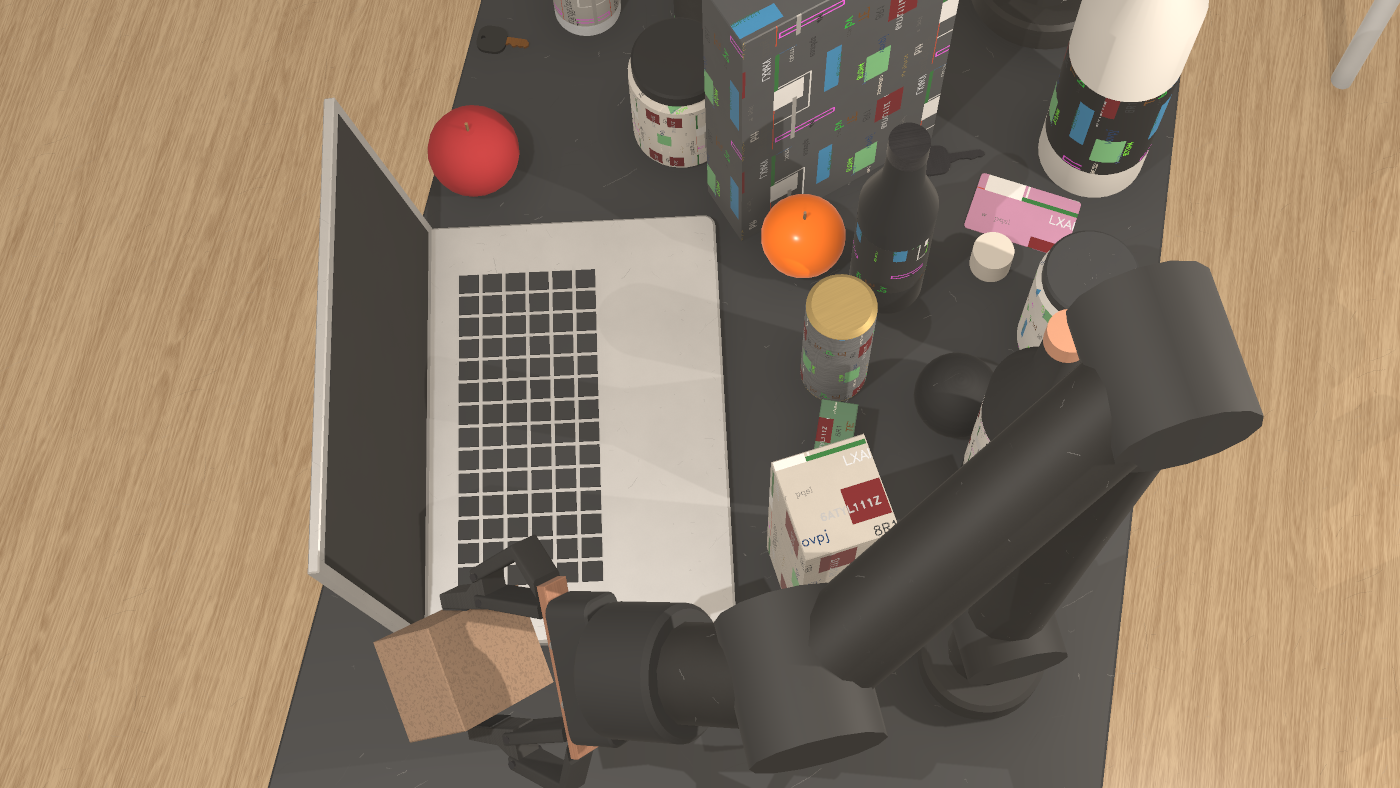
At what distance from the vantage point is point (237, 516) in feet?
7.462

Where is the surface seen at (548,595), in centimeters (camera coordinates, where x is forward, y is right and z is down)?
(100.6, -8.2, 10.9)

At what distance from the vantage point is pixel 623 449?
4.772 feet

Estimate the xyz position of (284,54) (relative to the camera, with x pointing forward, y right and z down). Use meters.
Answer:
(2.514, -0.564, -0.461)

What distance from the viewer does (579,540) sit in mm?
1428

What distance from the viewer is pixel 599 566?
1419 mm

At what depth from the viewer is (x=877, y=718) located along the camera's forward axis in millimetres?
906

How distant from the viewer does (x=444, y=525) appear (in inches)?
56.48

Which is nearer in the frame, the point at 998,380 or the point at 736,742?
the point at 998,380

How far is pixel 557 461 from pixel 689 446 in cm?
10.4

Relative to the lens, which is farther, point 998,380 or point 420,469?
point 420,469

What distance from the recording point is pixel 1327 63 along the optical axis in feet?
8.132

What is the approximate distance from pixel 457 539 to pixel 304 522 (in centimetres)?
89.2

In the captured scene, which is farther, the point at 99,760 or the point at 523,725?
the point at 99,760

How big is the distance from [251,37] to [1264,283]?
1385 millimetres

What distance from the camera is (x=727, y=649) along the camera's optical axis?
92.4 cm

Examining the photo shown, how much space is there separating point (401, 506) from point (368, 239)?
199 millimetres
